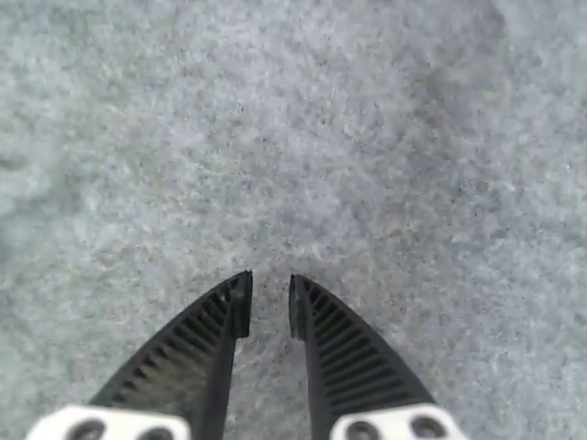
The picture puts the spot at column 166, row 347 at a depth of 3.7 inches.
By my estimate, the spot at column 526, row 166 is 5.9 inches from the camera.
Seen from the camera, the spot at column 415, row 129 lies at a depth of 5.7 inches.
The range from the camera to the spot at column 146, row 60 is 5.3 inches.
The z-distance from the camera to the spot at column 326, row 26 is 5.6 inches.
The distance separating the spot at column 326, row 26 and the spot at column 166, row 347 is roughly 4.5 inches.
